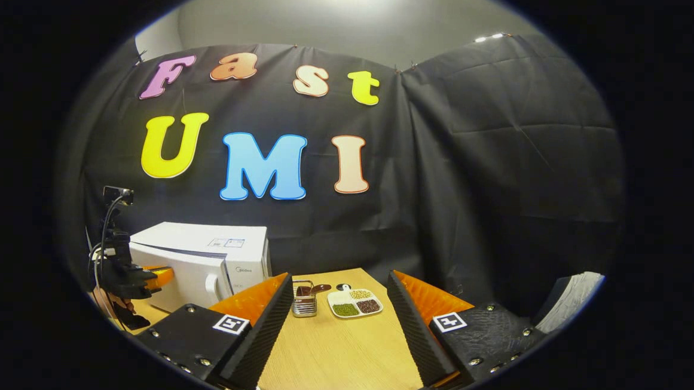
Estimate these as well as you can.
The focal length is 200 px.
viewer distance to the point at column 220, row 190 (centimeters)	62.1
viewer distance to the point at column 259, row 227 (centimeters)	62.3
viewer distance to the point at column 209, row 120 (centimeters)	58.4
viewer distance to the point at column 499, row 168 (centimeters)	59.4
